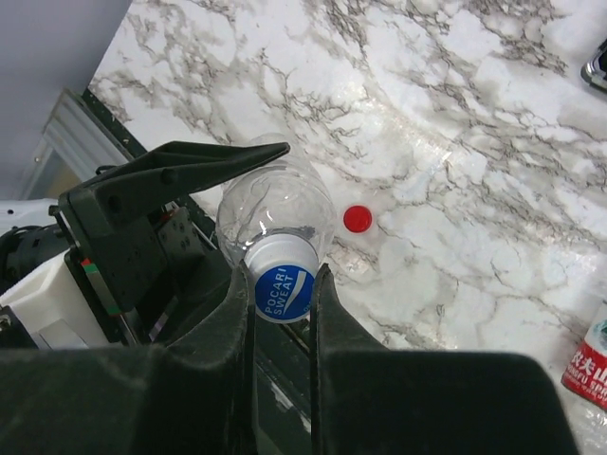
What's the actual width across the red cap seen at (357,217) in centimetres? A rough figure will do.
3 cm
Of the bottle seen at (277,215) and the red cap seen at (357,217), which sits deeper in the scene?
the red cap
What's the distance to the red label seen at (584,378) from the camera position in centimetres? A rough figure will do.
31 cm
